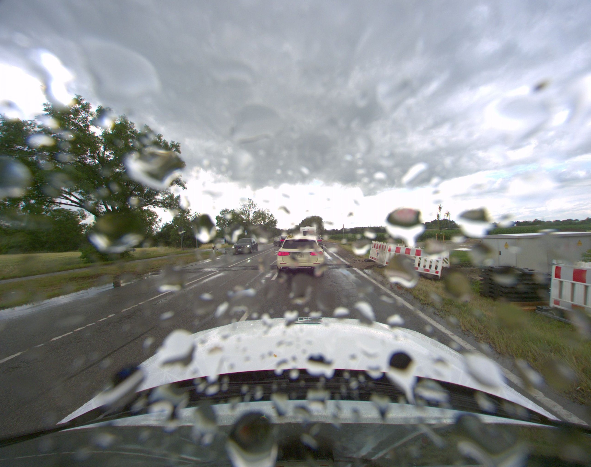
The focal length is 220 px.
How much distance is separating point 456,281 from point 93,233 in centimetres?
7803

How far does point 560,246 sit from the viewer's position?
30.0 ft

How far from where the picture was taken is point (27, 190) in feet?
47.6

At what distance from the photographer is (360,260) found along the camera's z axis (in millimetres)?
12511

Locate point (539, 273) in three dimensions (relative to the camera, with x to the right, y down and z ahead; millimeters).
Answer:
(5950, 959, 5298)

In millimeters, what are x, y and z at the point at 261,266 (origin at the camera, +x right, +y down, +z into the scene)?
(-1713, 1613, 11202)

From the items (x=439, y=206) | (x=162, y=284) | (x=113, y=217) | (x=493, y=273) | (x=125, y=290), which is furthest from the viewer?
(x=113, y=217)

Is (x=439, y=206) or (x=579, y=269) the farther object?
(x=439, y=206)

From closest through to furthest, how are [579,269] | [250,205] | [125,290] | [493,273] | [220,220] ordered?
[579,269] → [493,273] → [125,290] → [250,205] → [220,220]

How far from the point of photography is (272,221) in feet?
251

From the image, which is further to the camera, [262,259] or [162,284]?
[262,259]

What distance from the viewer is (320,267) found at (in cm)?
776

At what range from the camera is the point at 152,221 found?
27.1 meters

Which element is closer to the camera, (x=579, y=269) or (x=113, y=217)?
(x=579, y=269)

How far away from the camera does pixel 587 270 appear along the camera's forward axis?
13.4ft

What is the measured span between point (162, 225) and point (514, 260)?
267ft

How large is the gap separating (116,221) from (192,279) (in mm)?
16240

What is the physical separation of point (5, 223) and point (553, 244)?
106685 mm

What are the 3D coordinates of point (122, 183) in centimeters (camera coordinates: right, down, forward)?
(-1335, -381, 1754)

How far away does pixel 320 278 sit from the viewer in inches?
301

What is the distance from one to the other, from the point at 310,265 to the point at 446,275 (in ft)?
17.7

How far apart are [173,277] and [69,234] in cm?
7335

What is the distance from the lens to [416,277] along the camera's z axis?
8.02 meters
